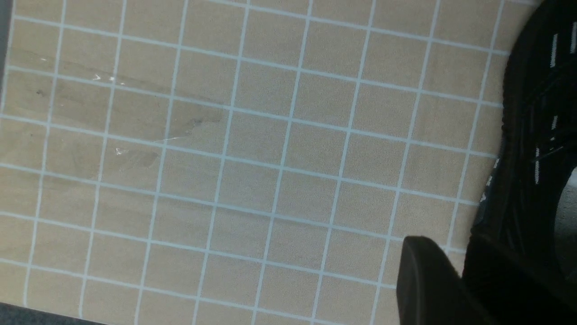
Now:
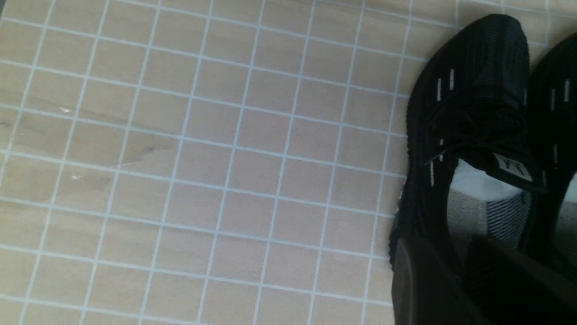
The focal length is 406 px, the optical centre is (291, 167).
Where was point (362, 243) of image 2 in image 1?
[438, 234]
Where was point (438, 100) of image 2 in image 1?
[551, 66]
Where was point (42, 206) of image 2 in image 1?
[89, 182]
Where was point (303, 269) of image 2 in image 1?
[367, 257]
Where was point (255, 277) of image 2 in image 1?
[315, 264]
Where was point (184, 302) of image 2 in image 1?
[239, 285]
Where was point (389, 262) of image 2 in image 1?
[465, 255]
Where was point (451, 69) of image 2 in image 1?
[574, 23]
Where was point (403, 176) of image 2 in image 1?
[494, 156]
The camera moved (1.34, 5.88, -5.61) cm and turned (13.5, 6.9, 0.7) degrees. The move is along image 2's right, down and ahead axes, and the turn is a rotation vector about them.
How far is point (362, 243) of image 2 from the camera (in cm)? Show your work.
Same point in image 1: (438, 234)
Lens distortion: small
With the camera's turn undone = (438, 234) rotated by (-13.5, -6.9, -0.7) degrees = (394, 332)
Disparity in y = 332 − 243 = 89 px
Pixels from centre = 332 − 167 = 165 px
Depth = (focal length × move down − pixels from centre × move ahead) ÷ disparity = (406 × 5.88 − 165 × (-5.61)) ÷ 89 = (2387.28 − (-925.65)) ÷ 89 = 3312.93 ÷ 89 = 37.2 cm
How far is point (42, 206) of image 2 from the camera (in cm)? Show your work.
Same point in image 1: (89, 182)
Lens distortion: small
With the camera's turn undone = (89, 182) rotated by (-13.5, -6.9, -0.7) degrees = (15, 289)
Disparity in y = 289 − 206 = 83 px
Pixels from centre = 289 − 167 = 122 px
Depth = (focal length × move down − pixels from centre × move ahead) ÷ disparity = (406 × 5.88 − 122 × (-5.61)) ÷ 83 = (2387.28 − (-684.42)) ÷ 83 = 3071.7 ÷ 83 = 37.0 cm
